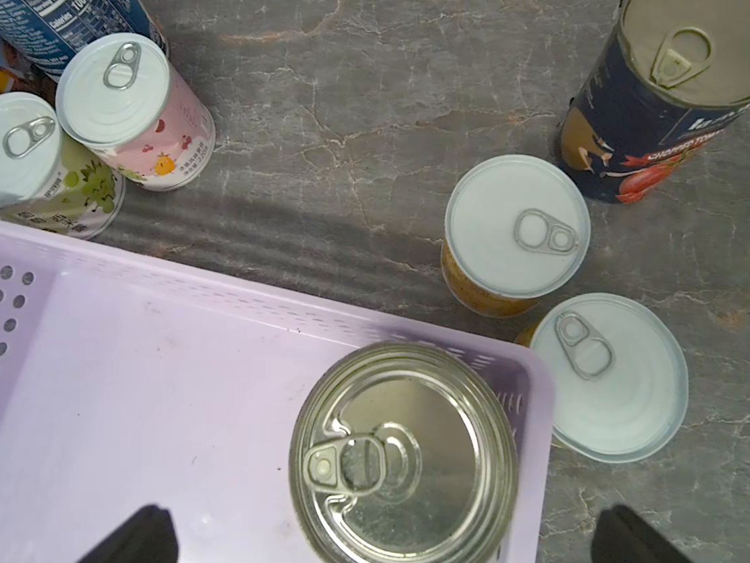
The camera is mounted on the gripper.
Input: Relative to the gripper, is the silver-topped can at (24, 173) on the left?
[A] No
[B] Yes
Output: B
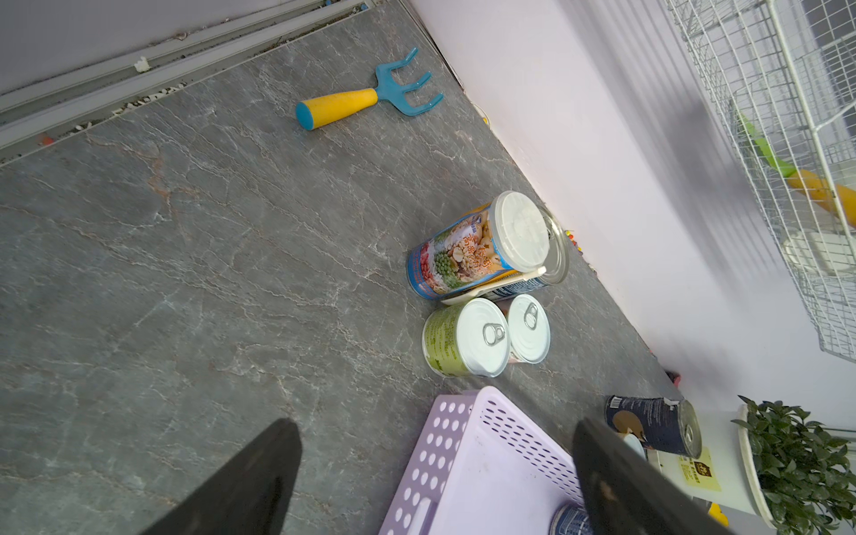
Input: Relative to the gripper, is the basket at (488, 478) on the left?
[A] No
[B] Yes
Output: A
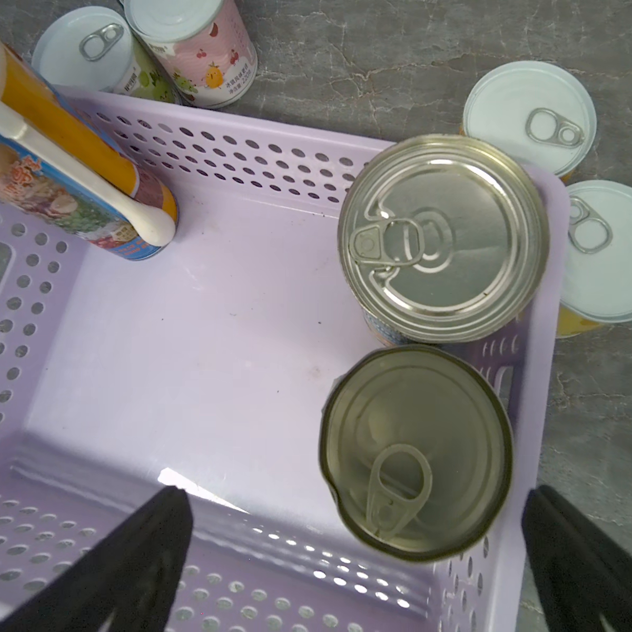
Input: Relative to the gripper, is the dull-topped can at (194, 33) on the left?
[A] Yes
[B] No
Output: A
